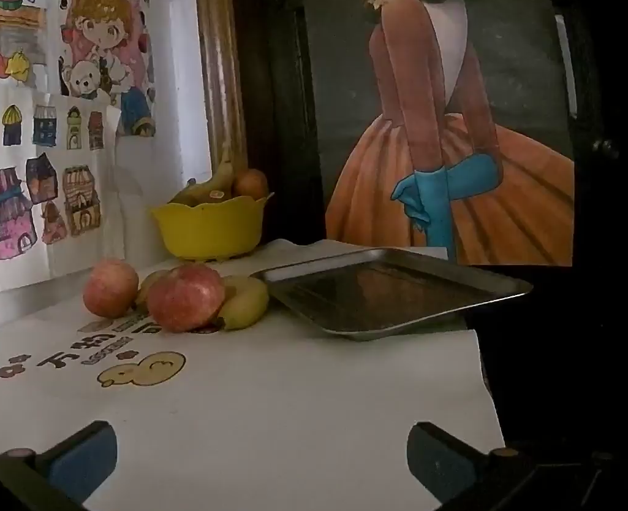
Input: Between the empty metal tray at (393, 292) and the yellow bowl at (210, 230), how much farther out is the latter?
a: 42.5 centimeters b: 14.3 centimeters c: 24.6 centimeters
Output: c
Input: Between point (185, 375) and the banana at (244, 302), how much farther out is the latter?
a: 18.4 centimeters b: 32.5 centimeters c: 10.4 centimeters
Output: c
Input: Between point (193, 429) and point (168, 84), how much farther out is the latter?
a: 62.4 centimeters b: 290.1 centimeters c: 28.9 centimeters d: 134.5 centimeters
Output: a
Input: Between point (58, 507) and point (223, 9), how much farther out is the latter?
a: 144.7 centimeters b: 76.0 centimeters
Output: b
